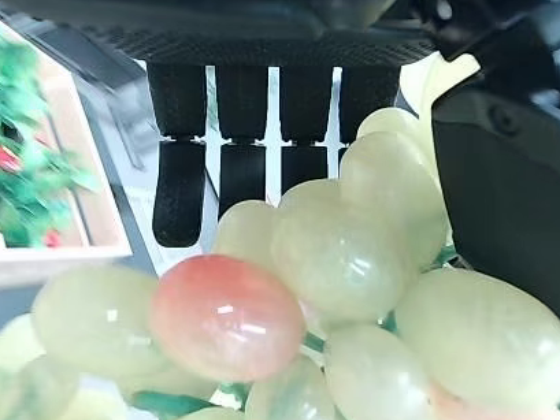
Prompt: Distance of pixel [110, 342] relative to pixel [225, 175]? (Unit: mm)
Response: 73mm

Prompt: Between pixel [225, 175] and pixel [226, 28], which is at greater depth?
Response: pixel [225, 175]

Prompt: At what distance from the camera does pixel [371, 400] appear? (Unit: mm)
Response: 72mm

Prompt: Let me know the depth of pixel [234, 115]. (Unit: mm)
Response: 128mm

